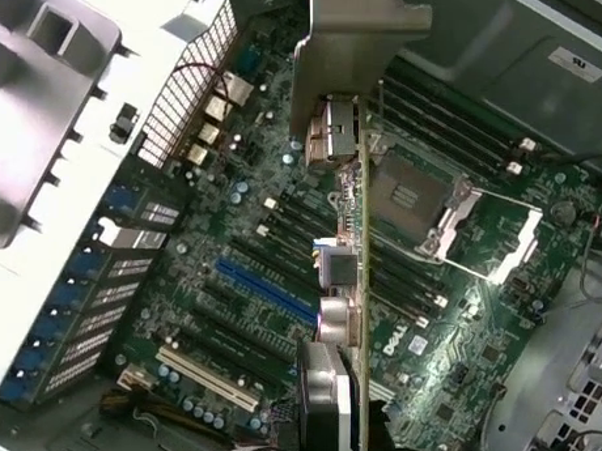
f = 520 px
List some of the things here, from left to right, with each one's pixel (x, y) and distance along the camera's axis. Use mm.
blue plastic part: [28, 358]; 284 mm
blue plastic part: [47, 326]; 283 mm
blue plastic part: [73, 293]; 289 mm
blue plastic part: [83, 263]; 287 mm
blue plastic part: [118, 198]; 287 mm
blue plastic part: [274, 294]; 396 mm

